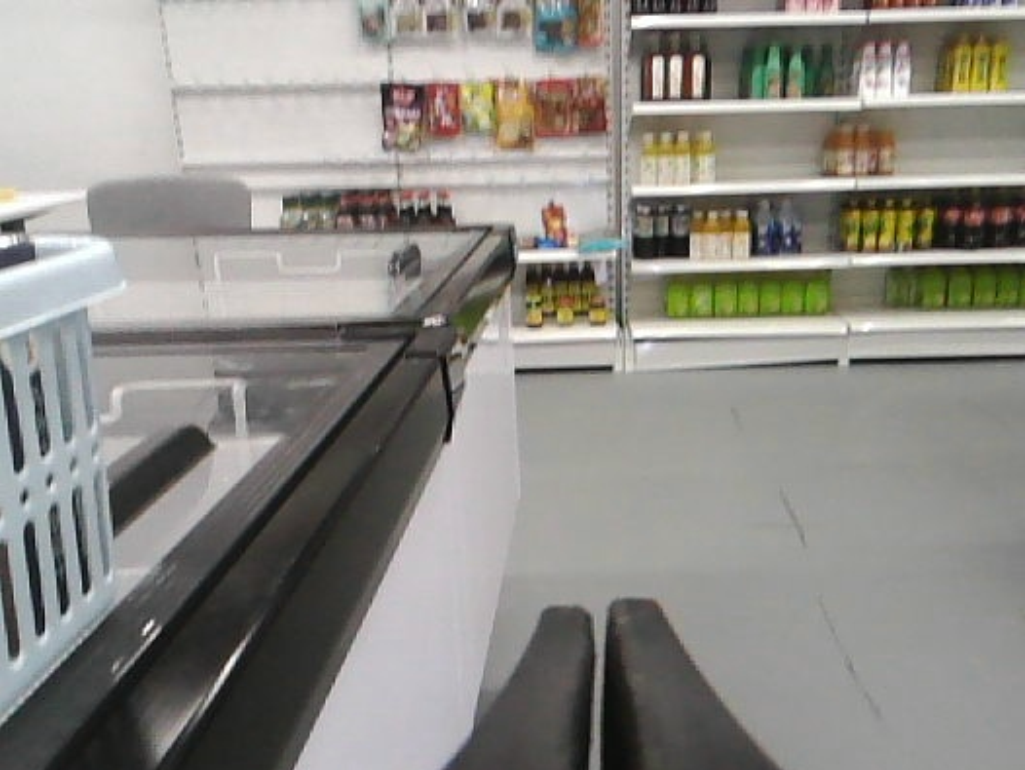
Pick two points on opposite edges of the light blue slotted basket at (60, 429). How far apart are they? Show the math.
Physical size: about 16.8 cm
Edges: (60, 238), (60, 661)
Size in pixels = 661 - 238 = 423 px
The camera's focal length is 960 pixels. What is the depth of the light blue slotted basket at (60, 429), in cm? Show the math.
Depth = focal length * physical size / size in pixels = 960 * 16.8 / 423 = 38.1 cm
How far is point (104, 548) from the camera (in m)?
0.405
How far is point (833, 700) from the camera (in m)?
1.796
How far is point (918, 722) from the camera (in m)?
1.730
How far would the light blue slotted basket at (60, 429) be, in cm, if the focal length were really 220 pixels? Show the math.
Depth = focal length * physical size / size in pixels = 220 * 16.8 / 423 = 8.7 cm
